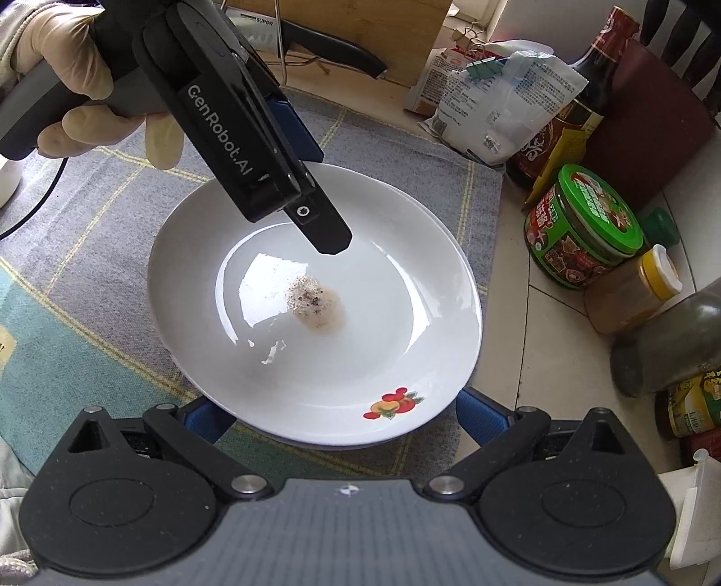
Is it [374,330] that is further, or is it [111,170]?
[111,170]

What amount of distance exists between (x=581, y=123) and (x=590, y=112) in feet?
0.055

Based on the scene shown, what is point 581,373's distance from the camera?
0.243m

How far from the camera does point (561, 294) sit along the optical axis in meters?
0.273

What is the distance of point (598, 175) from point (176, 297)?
0.396 m

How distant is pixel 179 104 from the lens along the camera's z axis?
0.244 ft

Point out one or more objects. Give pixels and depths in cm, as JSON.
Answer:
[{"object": "white plate", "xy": [383, 325], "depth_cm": 16.6}]

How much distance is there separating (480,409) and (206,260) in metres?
0.132

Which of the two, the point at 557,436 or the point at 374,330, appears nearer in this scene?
the point at 557,436

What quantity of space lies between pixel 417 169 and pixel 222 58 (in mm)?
247

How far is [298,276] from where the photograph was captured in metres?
0.168

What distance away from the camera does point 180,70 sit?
69 millimetres

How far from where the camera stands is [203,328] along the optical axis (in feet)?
0.433

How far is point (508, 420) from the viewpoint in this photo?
0.091 metres

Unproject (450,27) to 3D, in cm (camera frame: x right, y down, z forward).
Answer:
(11.5, -32.2, 27.1)

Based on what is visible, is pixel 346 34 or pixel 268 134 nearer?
pixel 268 134

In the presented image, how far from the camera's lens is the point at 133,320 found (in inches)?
7.77

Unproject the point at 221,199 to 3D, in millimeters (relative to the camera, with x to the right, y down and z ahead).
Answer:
(-64, -55, 153)
